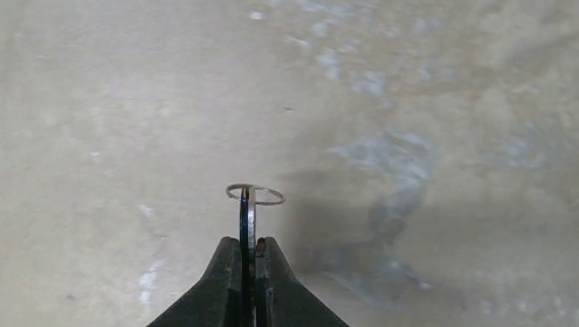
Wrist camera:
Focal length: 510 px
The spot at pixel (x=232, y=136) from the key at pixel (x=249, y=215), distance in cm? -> Close to 4.0 centimetres.
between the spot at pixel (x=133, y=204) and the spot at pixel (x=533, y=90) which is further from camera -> Farther: the spot at pixel (x=133, y=204)
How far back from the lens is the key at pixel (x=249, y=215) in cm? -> Approximately 13.9 centimetres.
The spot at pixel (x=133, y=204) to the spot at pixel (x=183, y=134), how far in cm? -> They're about 3.3 centimetres apart.
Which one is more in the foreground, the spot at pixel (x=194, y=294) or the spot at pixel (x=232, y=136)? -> I'd say the spot at pixel (x=194, y=294).
